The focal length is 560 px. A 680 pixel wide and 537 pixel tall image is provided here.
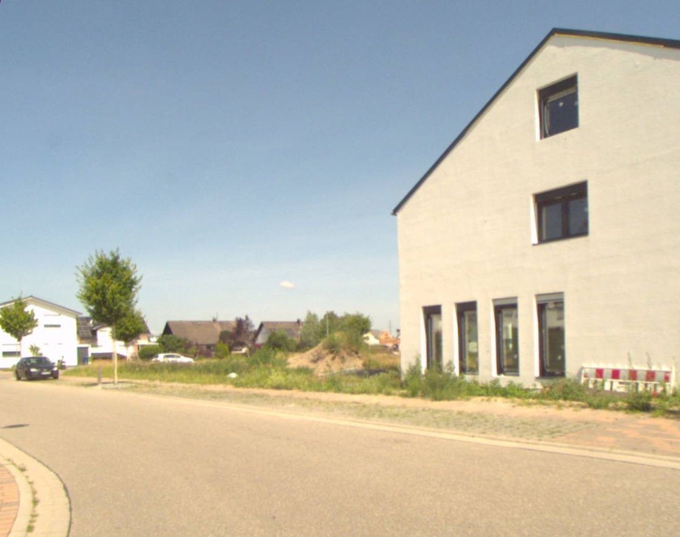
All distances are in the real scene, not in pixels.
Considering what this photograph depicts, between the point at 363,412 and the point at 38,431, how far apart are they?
7082mm

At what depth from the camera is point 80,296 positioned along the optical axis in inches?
892

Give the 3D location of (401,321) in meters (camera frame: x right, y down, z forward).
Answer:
(2.08, 1.91, 19.61)

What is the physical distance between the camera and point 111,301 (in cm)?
2223

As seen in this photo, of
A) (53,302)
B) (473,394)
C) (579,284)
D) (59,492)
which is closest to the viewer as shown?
(59,492)

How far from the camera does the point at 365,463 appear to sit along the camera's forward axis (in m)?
7.40

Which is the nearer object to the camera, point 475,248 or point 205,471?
point 205,471

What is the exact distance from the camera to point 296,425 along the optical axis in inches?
428

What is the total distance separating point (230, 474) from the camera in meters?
7.03

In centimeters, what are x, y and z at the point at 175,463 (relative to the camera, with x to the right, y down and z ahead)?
(-242, 284, 783)

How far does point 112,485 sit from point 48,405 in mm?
12325

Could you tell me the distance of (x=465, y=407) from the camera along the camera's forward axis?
12.2 meters

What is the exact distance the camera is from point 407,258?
64.7ft

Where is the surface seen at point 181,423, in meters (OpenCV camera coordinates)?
(-3.47, 3.38, 11.81)

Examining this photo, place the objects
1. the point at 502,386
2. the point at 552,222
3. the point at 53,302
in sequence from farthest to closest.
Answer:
the point at 53,302, the point at 552,222, the point at 502,386

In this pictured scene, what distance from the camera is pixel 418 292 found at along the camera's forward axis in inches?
754

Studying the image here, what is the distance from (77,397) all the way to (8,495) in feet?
48.4

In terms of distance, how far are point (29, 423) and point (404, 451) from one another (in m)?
9.76

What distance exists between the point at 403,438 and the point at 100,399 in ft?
43.0

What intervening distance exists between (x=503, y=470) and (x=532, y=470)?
334 mm

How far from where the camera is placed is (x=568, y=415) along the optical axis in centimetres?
1054

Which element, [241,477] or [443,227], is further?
[443,227]

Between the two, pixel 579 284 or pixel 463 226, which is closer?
pixel 579 284
